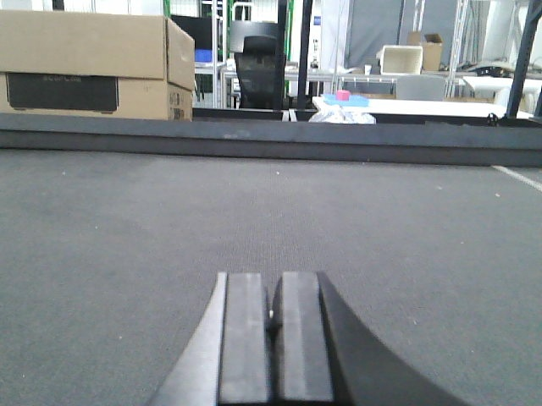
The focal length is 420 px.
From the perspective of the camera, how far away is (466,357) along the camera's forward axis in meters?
0.34

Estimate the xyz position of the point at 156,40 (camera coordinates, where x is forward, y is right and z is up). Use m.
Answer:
(0.911, -0.246, 0.323)

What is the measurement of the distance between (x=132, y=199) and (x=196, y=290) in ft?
0.97

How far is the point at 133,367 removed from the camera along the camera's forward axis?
1.022 ft

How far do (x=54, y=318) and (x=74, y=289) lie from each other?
0.05 meters

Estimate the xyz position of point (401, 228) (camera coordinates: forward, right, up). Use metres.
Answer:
(0.582, 0.181, -0.055)

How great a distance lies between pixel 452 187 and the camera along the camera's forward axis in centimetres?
77.3

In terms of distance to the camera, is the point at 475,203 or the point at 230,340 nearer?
the point at 230,340

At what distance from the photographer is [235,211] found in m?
0.62

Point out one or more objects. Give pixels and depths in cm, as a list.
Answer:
- raised rail (272, 139): 93.2 cm

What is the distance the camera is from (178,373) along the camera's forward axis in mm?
81

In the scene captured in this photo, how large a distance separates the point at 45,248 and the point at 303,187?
0.41 m

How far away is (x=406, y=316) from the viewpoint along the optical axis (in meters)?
0.39

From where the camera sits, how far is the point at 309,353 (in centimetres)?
8.6

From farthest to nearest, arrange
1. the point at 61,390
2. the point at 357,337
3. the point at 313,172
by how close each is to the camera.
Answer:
the point at 313,172, the point at 61,390, the point at 357,337

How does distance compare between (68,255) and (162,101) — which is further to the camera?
(162,101)

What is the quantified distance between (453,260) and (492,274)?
43 millimetres

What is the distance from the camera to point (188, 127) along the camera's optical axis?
0.93 m
